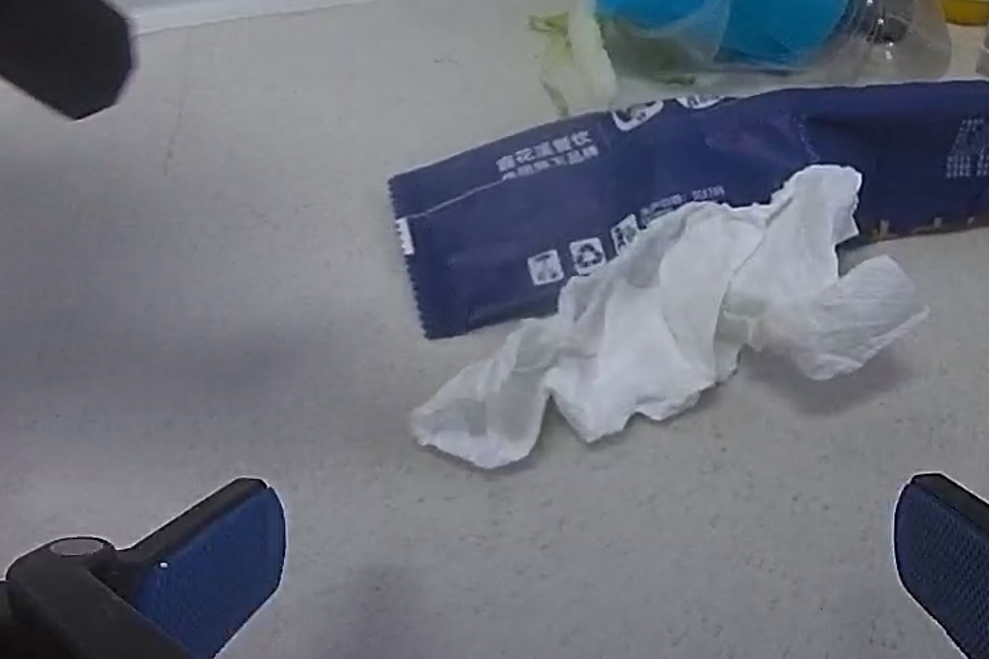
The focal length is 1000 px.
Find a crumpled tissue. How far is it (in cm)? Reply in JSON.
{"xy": [684, 322], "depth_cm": 22.8}
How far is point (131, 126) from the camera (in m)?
0.289
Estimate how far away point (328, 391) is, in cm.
22.3
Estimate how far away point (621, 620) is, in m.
0.188
